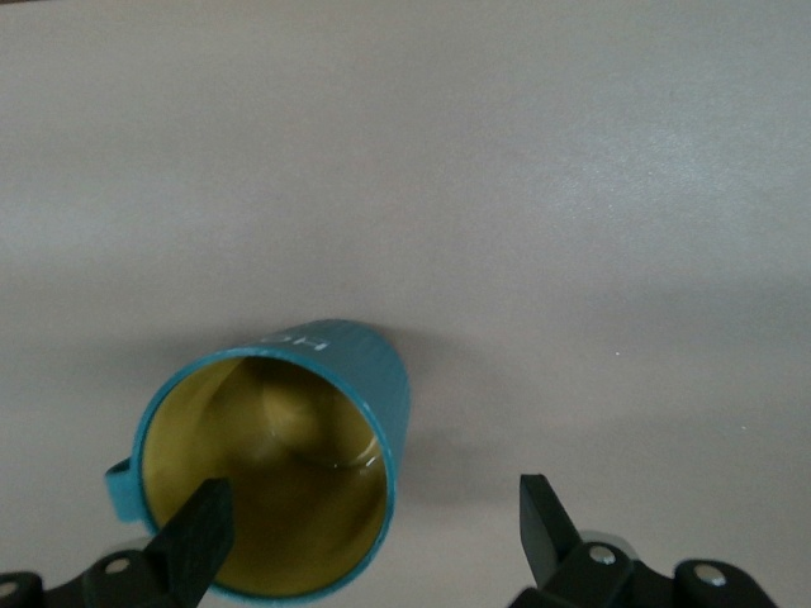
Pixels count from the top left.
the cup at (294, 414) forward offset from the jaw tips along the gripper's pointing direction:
3.0 in.
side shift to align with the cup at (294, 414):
Left 1.7 in.
